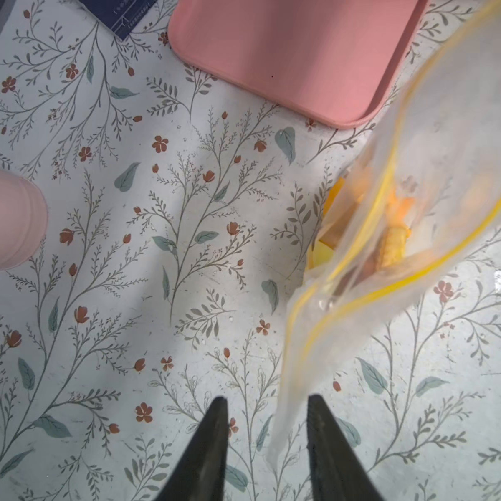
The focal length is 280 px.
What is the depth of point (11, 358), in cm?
27.1
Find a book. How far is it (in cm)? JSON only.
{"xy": [120, 21], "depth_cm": 28.8}
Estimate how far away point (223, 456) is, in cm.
8.8
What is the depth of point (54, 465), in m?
0.254
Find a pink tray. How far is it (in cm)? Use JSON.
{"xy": [317, 54], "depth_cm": 26.3}
